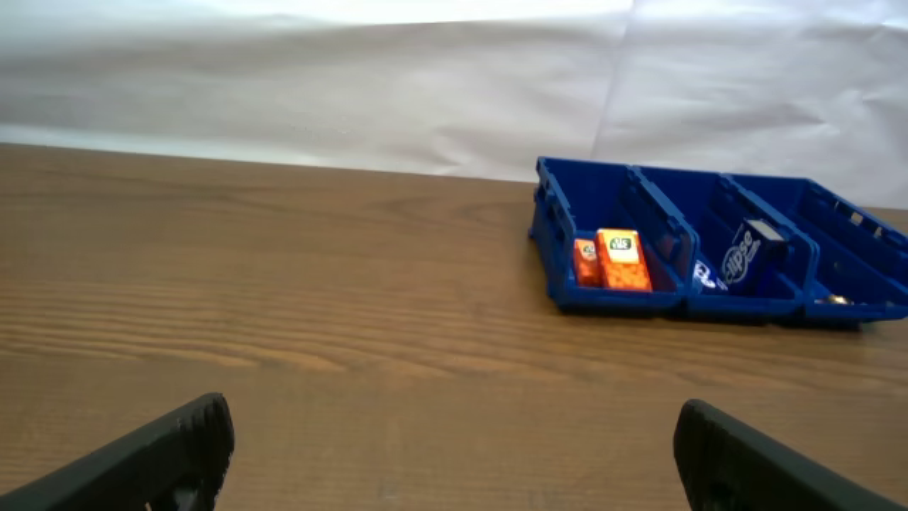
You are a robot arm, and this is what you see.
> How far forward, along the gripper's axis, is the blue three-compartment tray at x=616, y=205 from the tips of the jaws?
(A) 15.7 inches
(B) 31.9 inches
A
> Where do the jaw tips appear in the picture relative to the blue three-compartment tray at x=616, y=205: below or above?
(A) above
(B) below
B
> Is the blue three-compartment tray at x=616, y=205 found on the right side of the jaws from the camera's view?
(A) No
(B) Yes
B
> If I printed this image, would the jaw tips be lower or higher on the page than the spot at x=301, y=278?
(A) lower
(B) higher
A
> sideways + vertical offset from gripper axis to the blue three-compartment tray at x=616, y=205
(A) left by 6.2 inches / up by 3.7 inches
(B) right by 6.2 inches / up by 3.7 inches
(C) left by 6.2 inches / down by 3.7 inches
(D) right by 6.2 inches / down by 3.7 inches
D
